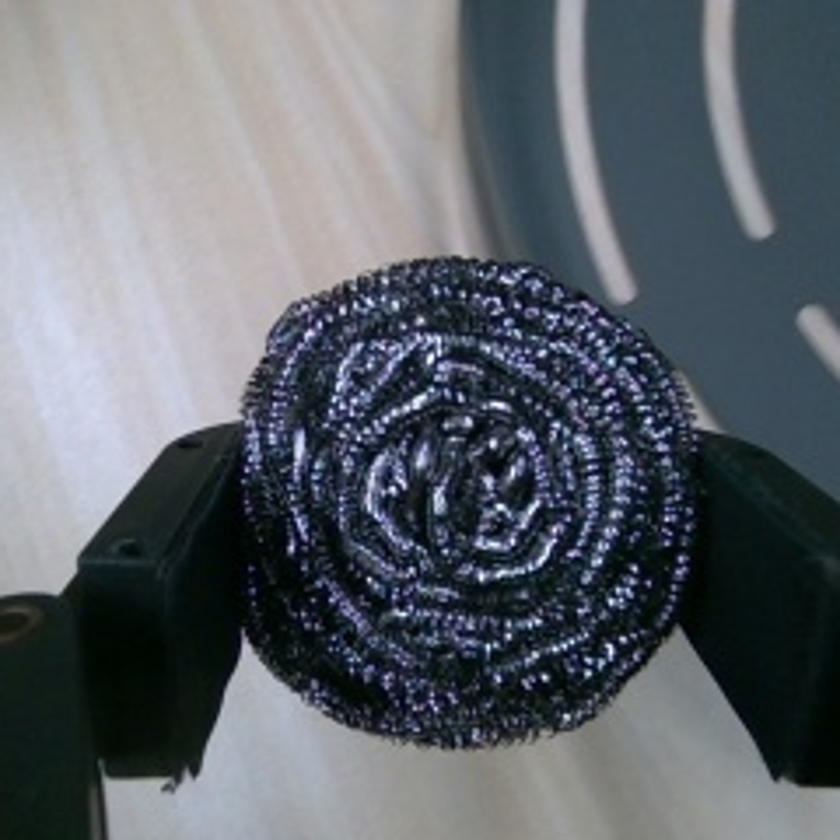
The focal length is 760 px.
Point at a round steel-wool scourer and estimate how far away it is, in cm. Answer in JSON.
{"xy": [470, 481], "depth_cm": 7.2}
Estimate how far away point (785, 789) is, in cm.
18.5
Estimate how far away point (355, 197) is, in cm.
21.0
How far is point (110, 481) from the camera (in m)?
0.206
